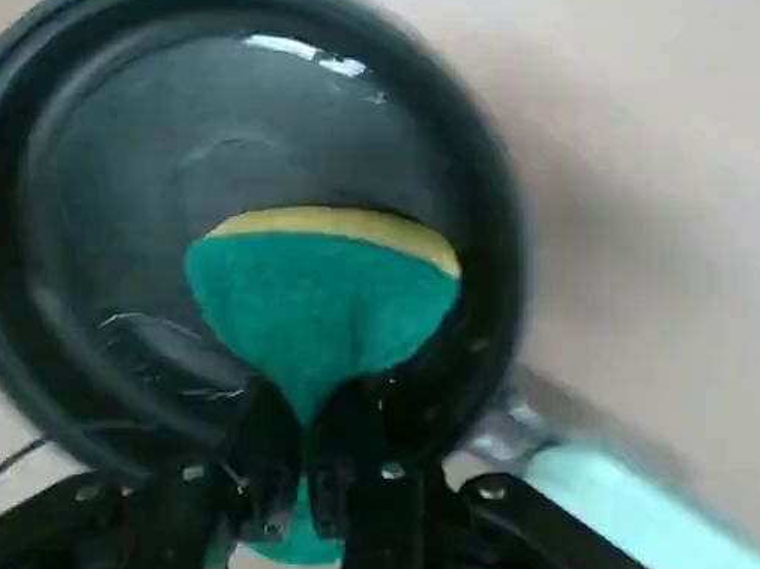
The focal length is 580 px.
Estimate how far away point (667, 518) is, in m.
0.142
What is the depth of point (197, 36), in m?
0.156
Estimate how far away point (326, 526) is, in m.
0.113
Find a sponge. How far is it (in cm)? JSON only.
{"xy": [323, 296], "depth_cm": 13.8}
